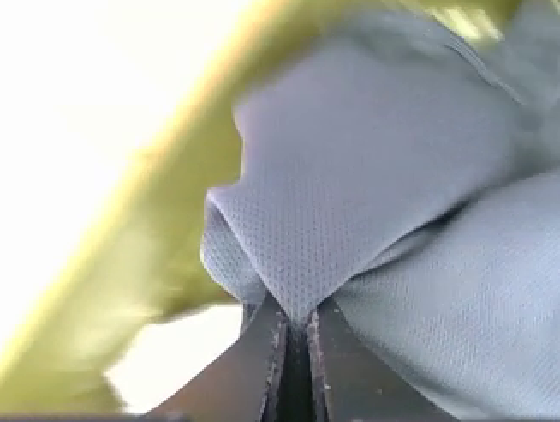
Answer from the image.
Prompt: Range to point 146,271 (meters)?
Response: ~0.330 meters

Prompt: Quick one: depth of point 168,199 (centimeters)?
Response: ~29.3 centimeters

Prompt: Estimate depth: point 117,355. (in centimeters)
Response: ~37.1 centimeters

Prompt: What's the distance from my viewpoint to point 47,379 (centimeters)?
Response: ~30.8 centimeters

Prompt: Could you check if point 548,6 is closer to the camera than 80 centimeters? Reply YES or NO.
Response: YES

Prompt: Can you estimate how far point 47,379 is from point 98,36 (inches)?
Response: ~9.4 inches

